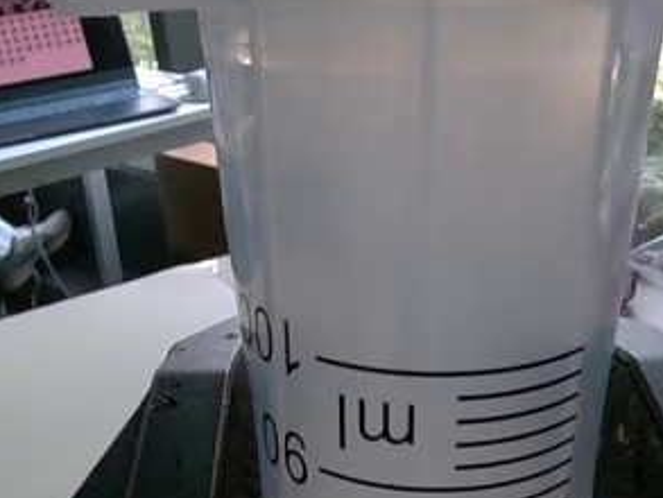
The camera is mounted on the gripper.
> How far does the surface at [252, 91] lie from the point of view of this shot?
70 mm.
> Depth estimate for the surface at [643, 109], please.
71 mm.
> Can you tell how far the syringe seen at [424, 340] is from the camera?
68 mm.
> How far is the syringe seen at [424, 340] away from the surface at [320, 259]?
10 mm.
